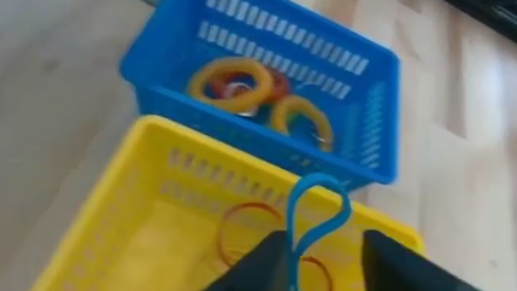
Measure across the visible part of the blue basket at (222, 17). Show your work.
True size ≈ 15.1 cm
Opposite edges: (147, 23), (396, 143)
Apparent size = √((396 - 147)² + (143 - 23)²) = 276 px
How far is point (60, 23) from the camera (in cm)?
25.0
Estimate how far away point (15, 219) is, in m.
0.187
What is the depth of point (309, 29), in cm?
26.6
